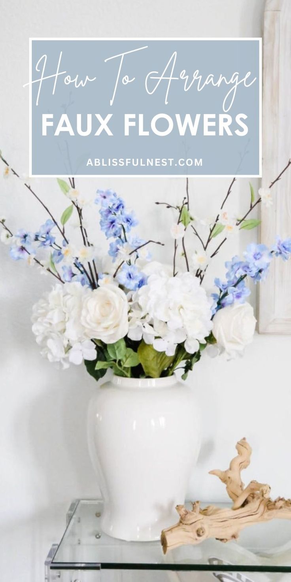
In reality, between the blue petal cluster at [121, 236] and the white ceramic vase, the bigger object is the white ceramic vase.
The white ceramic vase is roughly 0.20 m across.
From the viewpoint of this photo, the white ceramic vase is 1.68 m away.
